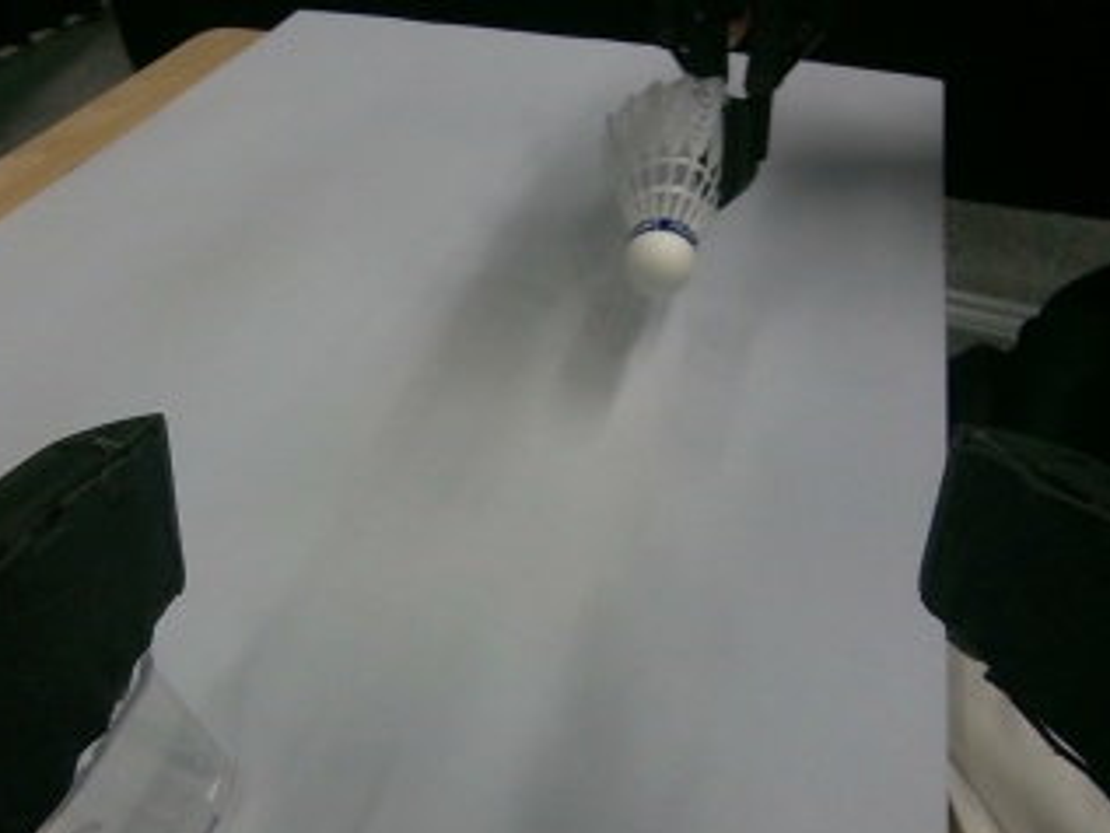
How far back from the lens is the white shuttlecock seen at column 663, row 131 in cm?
Roughly 29.2 cm.

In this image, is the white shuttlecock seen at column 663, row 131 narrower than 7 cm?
Yes.

